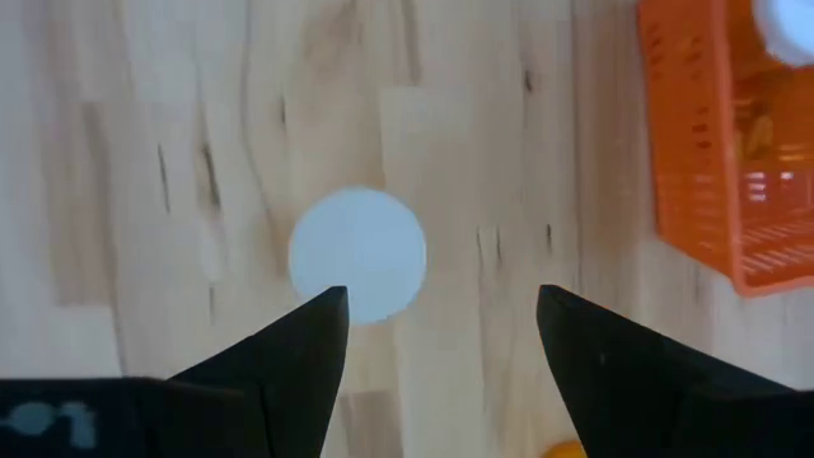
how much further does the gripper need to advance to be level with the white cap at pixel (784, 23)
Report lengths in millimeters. about 59 millimeters
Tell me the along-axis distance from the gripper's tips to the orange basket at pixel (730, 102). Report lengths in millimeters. about 62 millimeters
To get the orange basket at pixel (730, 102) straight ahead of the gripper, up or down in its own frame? up
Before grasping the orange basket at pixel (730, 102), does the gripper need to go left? no
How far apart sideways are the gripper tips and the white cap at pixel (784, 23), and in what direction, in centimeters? right: 11.7 centimeters
